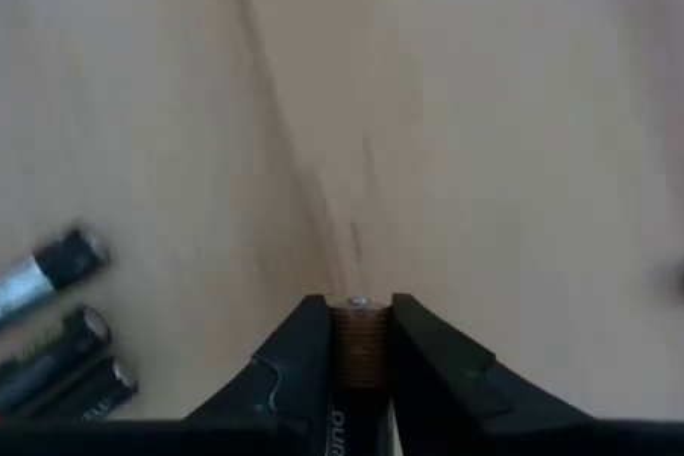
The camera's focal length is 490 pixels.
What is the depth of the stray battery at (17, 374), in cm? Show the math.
Actual span ≈ 1.4 cm
Edges: (6, 359), (35, 400)
Apparent span = √((35 - 6)² + (400 - 359)²) = 50 px
Depth = focal length × actual span / apparent span = 490 × 1.4 / 50 = 13.7 cm
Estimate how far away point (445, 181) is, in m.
0.15
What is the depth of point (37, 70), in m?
0.15
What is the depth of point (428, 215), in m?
0.15
